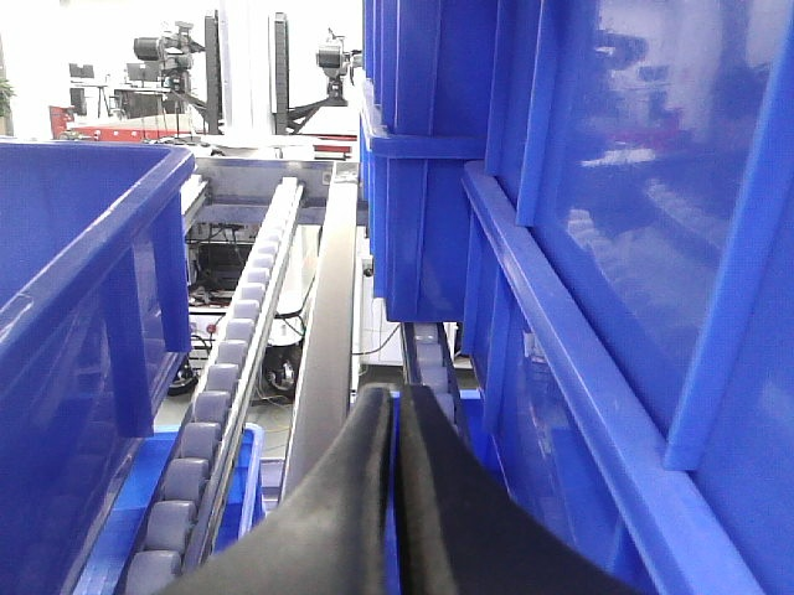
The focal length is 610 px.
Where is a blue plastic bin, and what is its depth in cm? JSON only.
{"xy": [94, 334], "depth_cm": 32.2}
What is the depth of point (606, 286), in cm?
24.4
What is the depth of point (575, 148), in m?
0.28
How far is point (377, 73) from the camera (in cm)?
58.9
